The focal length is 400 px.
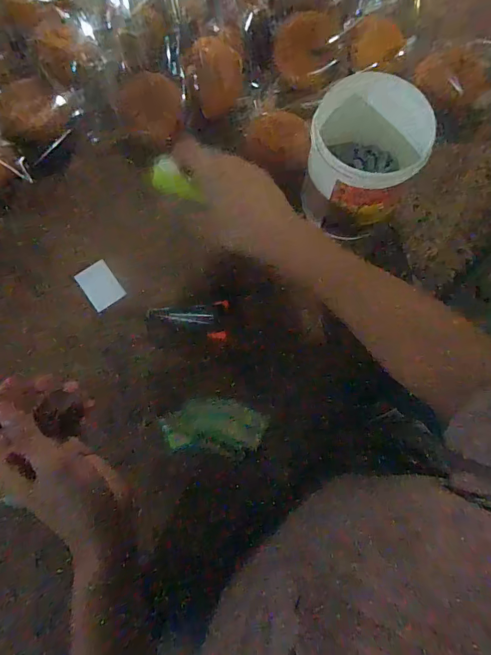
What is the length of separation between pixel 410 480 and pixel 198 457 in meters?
0.209

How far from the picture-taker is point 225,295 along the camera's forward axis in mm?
436

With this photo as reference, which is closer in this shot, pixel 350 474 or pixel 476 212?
pixel 350 474

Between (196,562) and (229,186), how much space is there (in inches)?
14.40

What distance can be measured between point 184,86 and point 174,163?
14.0 cm

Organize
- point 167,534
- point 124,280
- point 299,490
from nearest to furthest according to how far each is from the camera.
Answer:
point 167,534, point 299,490, point 124,280

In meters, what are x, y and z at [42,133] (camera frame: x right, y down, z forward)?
(-0.233, -0.222, 0.458)

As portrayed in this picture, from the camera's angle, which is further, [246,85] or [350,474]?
[246,85]

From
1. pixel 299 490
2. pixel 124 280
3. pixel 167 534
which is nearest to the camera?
pixel 167 534

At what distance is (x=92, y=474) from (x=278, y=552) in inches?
7.73

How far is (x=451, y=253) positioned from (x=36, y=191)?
0.472 metres

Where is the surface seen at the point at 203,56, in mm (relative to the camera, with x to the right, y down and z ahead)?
(-48, -308, 454)

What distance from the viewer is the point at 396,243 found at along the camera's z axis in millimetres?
454

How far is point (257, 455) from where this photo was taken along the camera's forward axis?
41.7 cm

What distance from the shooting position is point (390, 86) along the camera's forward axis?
0.370 meters

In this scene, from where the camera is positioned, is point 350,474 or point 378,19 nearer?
point 350,474

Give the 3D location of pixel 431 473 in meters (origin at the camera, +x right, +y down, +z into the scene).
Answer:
(0.174, 0.137, 0.373)

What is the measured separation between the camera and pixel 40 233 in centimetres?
44.0

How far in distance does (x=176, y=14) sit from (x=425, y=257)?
0.381 m

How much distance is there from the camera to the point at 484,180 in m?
0.473

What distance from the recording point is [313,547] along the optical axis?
0.395m

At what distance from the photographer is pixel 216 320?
1.437 feet

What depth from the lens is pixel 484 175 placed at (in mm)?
474
